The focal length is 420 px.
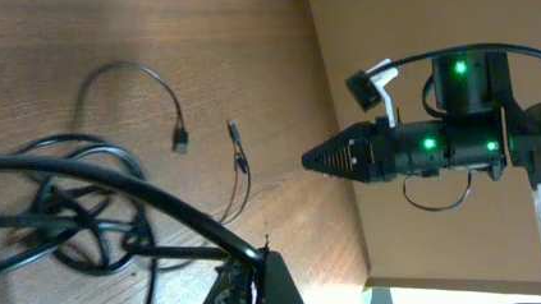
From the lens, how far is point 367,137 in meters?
0.441

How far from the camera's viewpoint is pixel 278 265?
0.283 ft

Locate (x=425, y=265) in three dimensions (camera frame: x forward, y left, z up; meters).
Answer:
(1.085, -0.395, -0.287)

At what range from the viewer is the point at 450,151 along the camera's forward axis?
420mm

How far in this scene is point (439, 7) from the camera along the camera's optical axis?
0.901 m

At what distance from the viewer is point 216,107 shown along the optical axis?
620mm

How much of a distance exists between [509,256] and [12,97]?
1.037m

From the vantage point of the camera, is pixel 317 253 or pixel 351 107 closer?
pixel 317 253

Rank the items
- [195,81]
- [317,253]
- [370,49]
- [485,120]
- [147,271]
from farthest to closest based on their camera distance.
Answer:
[370,49] → [317,253] → [195,81] → [147,271] → [485,120]

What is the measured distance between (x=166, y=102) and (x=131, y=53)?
0.254 ft

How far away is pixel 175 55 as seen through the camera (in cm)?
55.5

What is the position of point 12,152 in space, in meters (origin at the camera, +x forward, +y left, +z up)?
(0.348, 0.220, 0.000)

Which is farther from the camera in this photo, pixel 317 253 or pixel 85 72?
pixel 317 253

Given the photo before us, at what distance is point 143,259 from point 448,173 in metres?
0.779

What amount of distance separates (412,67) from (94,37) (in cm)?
74.2

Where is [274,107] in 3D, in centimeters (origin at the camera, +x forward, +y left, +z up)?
(78.5, -0.7, 8.4)

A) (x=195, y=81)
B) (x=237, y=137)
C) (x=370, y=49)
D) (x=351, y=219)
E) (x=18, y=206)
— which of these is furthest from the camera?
(x=351, y=219)

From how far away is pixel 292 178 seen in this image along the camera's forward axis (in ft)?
2.649

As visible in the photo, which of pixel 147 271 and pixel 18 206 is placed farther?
pixel 147 271

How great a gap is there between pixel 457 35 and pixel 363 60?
0.216 metres

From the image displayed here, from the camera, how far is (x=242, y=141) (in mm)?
668

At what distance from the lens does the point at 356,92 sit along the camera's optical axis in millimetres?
463

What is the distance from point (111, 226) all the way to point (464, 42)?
81.4 centimetres
